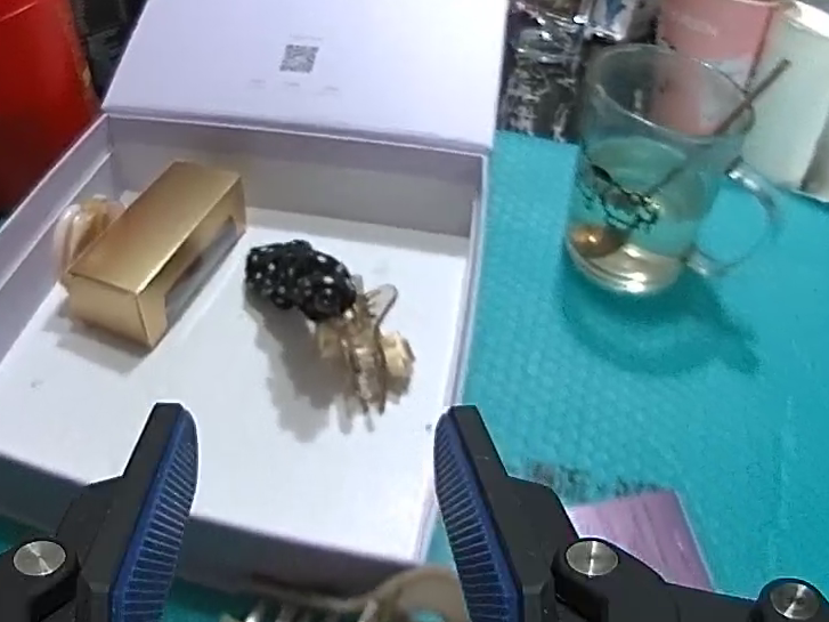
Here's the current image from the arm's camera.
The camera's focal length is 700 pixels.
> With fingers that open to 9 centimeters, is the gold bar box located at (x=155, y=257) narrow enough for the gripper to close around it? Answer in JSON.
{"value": true}
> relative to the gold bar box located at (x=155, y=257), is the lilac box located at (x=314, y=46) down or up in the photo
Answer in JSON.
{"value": "up"}
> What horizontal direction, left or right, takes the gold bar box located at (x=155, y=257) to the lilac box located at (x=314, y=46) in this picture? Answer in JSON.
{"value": "right"}
